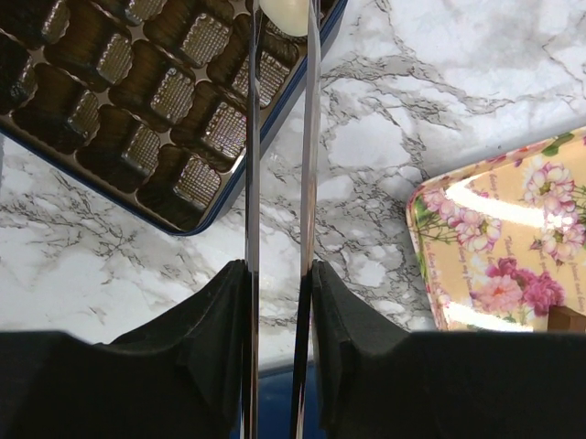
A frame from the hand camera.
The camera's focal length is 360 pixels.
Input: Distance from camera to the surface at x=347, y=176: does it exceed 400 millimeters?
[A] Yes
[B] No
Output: [B]
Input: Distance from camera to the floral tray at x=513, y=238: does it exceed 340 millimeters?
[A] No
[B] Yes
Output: [A]
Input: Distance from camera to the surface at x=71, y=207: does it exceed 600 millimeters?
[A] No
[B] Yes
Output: [A]
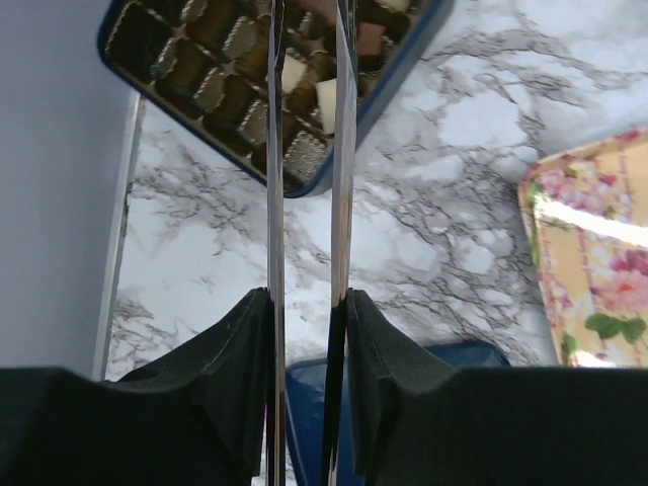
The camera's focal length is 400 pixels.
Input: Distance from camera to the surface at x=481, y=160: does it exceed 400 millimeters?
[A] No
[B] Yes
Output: [A]
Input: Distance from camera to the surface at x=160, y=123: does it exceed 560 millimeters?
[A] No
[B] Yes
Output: [A]
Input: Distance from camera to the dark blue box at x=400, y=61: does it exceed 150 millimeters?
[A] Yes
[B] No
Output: [A]
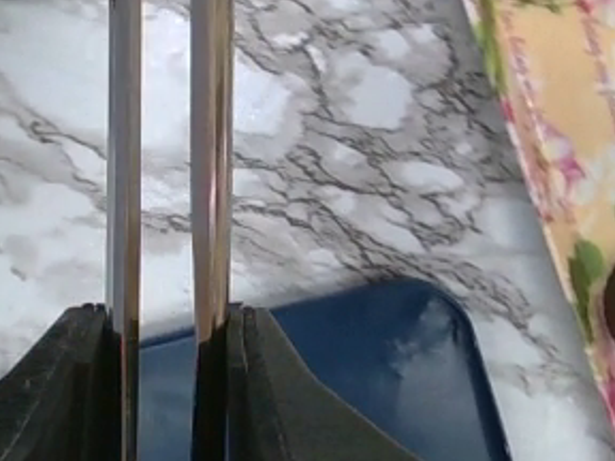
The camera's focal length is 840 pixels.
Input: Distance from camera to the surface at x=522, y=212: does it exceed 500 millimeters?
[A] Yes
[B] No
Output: [B]
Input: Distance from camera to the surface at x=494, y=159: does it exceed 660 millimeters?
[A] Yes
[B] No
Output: [B]
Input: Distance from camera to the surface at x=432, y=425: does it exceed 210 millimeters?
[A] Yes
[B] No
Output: [A]
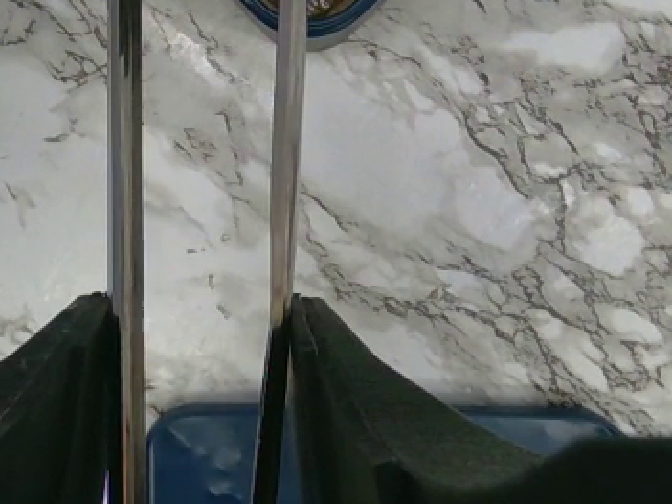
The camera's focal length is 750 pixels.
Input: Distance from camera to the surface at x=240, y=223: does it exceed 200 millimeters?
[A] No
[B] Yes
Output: [B]
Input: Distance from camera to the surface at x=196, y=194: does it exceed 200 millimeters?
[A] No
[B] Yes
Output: [B]
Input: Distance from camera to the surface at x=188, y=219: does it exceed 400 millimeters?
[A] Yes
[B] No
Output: [B]
